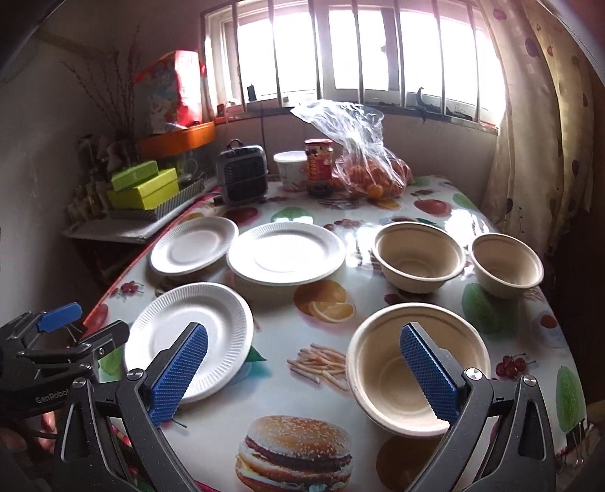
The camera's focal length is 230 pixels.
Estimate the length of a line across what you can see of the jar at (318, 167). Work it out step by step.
Actual size: about 5.7 cm
Endpoints: (306, 168), (331, 167)
Apparent size = sqrt((331 - 306)^2 + (168 - 167)^2) = 25 px
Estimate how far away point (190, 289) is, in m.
0.301
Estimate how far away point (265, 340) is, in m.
0.242
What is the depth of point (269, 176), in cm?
72.5
